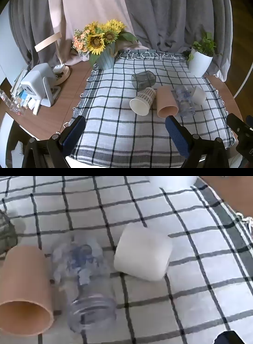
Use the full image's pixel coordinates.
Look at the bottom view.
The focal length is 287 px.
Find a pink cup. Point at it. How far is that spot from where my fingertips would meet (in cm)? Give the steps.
Where the fingertips would meet: pixel (102, 332), depth ≈ 12.9 cm
Pink cup: pixel (23, 292), depth ≈ 31.1 cm
Forward = object depth - fingertip depth = 31.1 - 12.9 = 18.2 cm
Right of the fingertips ≈ -8.6 cm
Down from the fingertips ≈ 0.7 cm
Straight-line distance = √(forward² + right² + down²) = √(18.2² + (-8.6)² + 0.7²) = 20.1 cm
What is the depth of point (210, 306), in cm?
34.8
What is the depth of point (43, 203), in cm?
53.0
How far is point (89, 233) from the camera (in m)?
0.462
